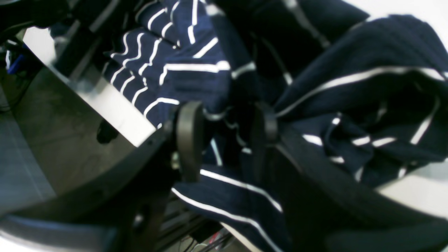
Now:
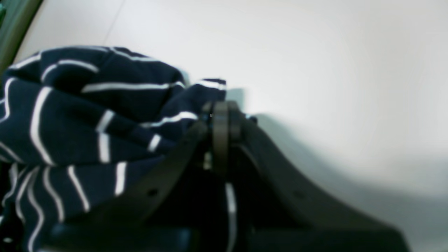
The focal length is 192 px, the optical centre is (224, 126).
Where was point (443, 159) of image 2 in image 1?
out of view
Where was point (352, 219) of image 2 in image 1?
on the gripper
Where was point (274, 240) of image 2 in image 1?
on the gripper
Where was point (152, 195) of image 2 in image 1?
on the gripper
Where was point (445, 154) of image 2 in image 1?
out of view
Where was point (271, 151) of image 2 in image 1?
on the gripper
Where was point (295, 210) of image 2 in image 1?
on the gripper
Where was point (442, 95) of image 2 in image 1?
out of view
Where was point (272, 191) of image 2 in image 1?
on the gripper
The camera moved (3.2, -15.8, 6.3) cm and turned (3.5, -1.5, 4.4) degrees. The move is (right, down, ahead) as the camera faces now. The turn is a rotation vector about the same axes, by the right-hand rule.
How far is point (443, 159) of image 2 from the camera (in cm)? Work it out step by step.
Match in image 1: out of view, so can't triangulate
Depth by eye ≈ 8.8 cm
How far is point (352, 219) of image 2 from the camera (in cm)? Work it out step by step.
Match in image 1: it moves with the camera, so can't triangulate
Depth by eye ≈ 4.9 cm
